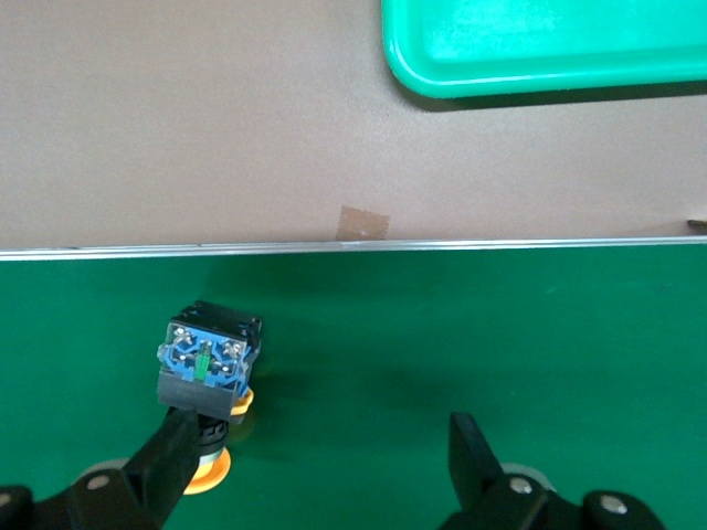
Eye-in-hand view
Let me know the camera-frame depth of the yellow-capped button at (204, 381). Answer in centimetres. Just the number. 17.1
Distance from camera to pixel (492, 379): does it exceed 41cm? no
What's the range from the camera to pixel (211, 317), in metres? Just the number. 0.184
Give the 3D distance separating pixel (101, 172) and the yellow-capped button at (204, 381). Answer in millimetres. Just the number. 169
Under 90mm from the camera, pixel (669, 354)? no
